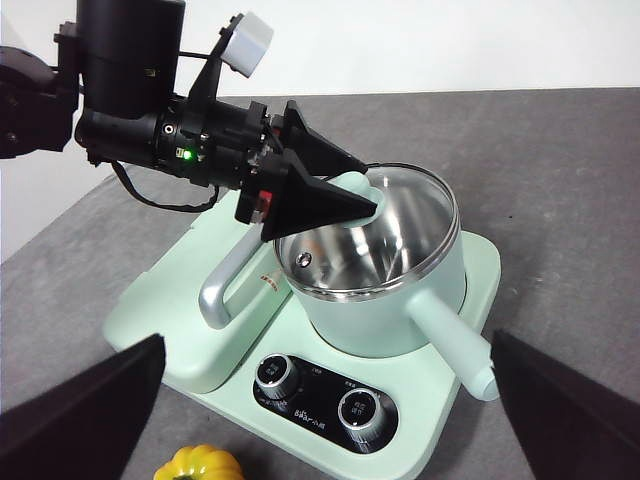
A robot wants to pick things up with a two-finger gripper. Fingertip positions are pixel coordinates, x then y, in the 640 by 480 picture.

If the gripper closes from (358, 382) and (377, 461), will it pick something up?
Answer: No

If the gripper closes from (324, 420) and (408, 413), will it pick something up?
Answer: Yes

